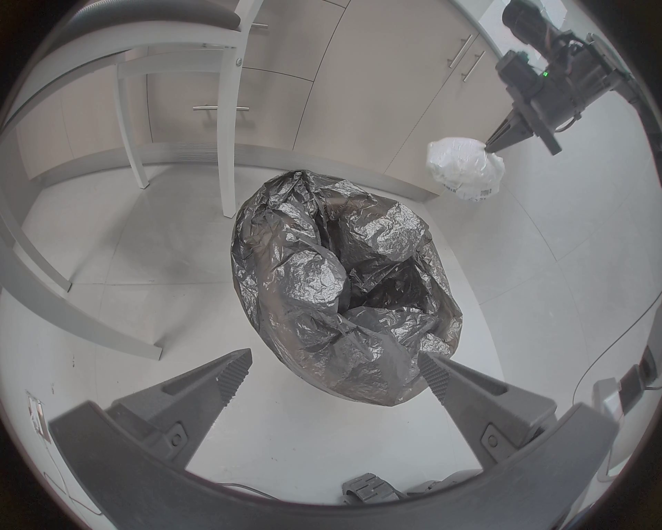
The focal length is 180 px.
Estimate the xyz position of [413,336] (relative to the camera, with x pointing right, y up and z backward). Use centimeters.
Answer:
(8.3, -7.2, -16.5)

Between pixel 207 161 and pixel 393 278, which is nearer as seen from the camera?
pixel 393 278

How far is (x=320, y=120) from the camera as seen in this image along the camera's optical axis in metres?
0.447

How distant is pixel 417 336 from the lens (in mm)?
165

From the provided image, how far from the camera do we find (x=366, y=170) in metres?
0.686

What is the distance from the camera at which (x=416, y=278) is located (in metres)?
0.217

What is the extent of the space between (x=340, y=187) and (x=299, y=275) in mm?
136

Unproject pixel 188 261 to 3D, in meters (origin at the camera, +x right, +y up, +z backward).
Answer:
(-0.322, 0.011, -0.337)

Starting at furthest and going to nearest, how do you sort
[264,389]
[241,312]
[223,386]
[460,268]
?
[460,268] > [241,312] > [264,389] > [223,386]

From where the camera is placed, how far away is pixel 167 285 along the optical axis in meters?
0.292

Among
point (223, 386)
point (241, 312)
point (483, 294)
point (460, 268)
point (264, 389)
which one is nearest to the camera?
point (223, 386)

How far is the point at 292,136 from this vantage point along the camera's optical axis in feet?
1.558

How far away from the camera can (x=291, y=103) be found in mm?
382

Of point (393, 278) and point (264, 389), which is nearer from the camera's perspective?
point (393, 278)

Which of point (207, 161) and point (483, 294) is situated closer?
point (207, 161)

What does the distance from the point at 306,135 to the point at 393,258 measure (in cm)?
51.4

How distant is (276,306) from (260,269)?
37 millimetres

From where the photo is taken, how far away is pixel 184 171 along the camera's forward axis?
17.94 inches

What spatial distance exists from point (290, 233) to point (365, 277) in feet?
0.365

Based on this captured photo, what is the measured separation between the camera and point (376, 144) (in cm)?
55.2

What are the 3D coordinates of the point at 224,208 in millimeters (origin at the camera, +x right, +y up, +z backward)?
(-278, 150, -412)

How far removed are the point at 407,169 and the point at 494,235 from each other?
1.591ft

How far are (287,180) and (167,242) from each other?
1.219 ft
